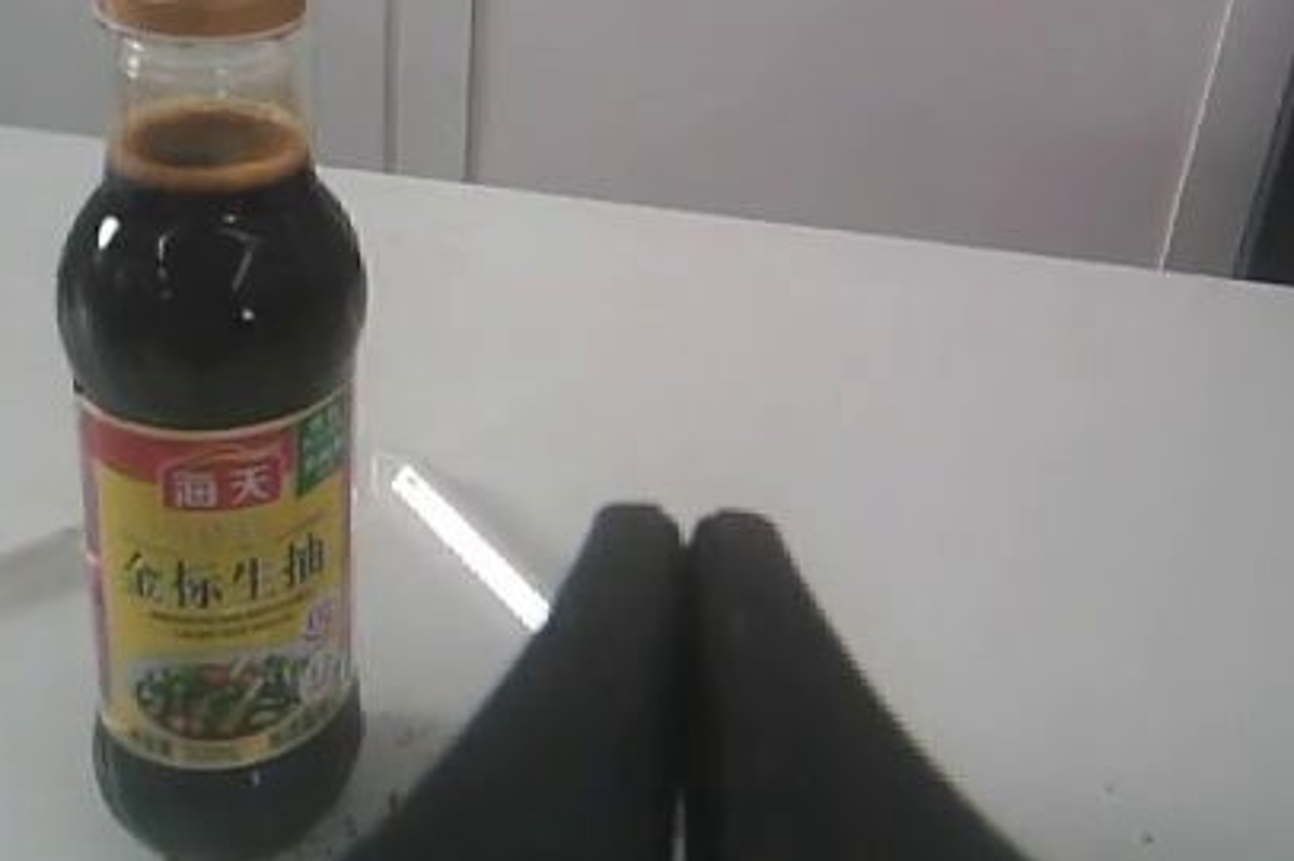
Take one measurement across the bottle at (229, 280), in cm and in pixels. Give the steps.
Actual size: about 6.3 cm
Edge pixels: (60, 312), (357, 256)
Size in the image = sqrt((357 - 60)^2 + (312 - 256)^2) = 302 px
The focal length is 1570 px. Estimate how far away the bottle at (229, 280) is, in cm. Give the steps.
Depth = focal length * actual size / size in the image = 1570 * 6.3 / 302 = 32.8 cm
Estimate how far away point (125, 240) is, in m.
0.330
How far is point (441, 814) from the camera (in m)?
0.075
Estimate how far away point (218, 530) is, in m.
0.350
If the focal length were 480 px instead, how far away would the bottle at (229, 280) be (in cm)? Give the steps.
Depth = focal length * actual size / size in the image = 480 * 6.3 / 302 = 10.0 cm
